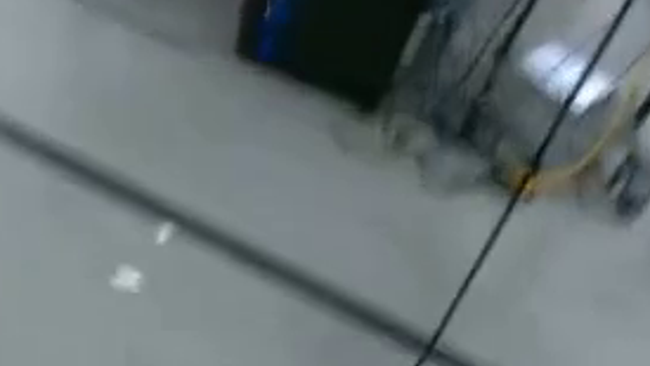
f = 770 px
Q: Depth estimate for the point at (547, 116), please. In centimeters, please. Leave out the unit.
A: 252.3
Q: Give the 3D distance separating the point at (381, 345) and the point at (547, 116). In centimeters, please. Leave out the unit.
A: 124.5
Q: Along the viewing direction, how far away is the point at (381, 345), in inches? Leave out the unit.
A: 61.7
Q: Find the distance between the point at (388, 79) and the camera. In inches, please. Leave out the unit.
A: 86.7
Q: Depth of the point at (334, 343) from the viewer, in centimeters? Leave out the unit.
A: 152.0
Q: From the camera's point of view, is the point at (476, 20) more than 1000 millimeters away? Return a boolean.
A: True
